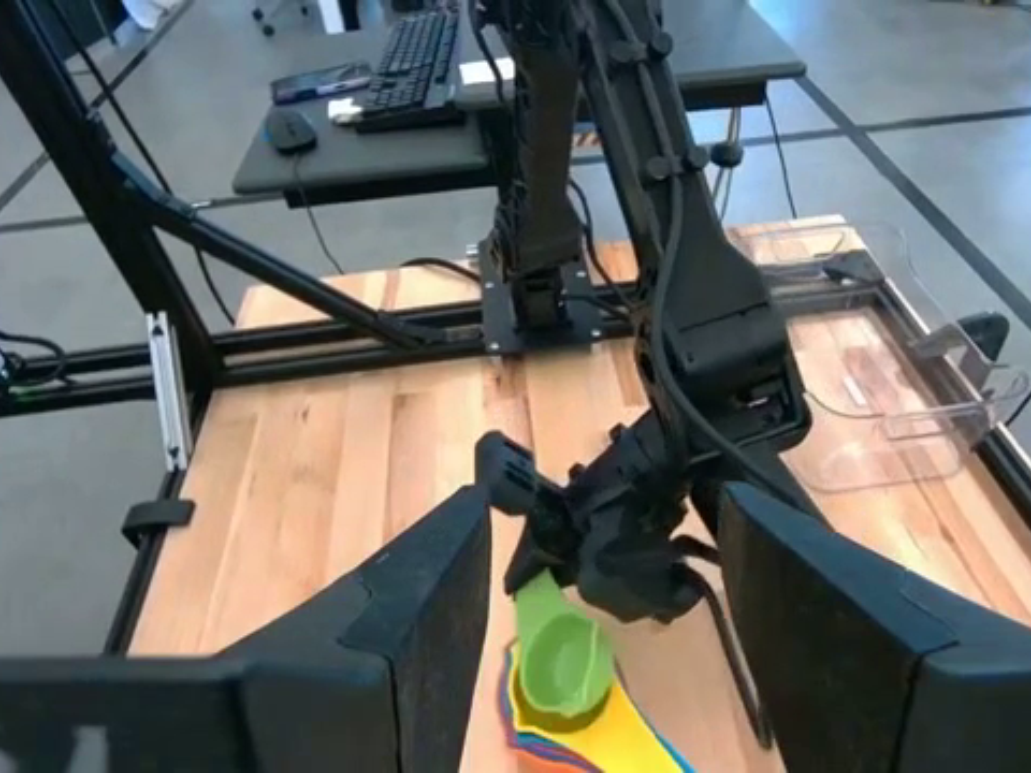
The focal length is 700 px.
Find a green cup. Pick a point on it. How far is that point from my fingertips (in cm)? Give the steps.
Where the fingertips would meet: at (615, 510), depth ≈ 10.9 cm
Green cup: at (563, 640), depth ≈ 45.3 cm
Forward = object depth − fingertip depth = 45.3 − 10.9 = 34.4 cm
Right of the fingertips ≈ 0.0 cm
Down from the fingertips ≈ 14.3 cm
Distance = √(forward² + right² + down²) = √(34.4² + 0.0² + 14.3²) = 37.3 cm
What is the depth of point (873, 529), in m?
0.570
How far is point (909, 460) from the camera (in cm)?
59.0
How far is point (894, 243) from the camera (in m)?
0.789
